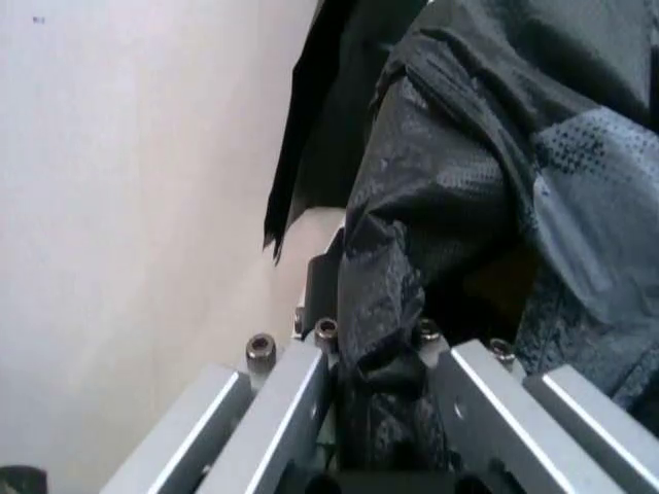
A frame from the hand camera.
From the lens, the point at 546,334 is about 0.10 meters away.
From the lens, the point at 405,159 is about 0.11 meters away.
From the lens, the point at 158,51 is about 0.26 meters away.
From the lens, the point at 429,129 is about 0.11 meters away.
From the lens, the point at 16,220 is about 0.29 meters away.
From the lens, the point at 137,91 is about 0.27 meters away.
